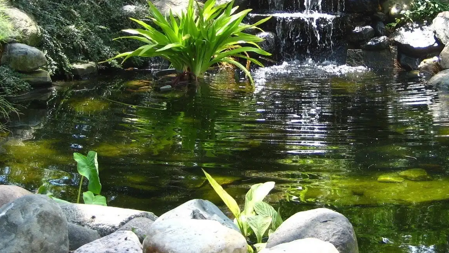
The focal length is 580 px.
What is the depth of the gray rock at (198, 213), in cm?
238.7
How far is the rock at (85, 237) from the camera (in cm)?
231.1
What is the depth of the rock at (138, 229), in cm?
242.4
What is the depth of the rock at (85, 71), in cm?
731.2
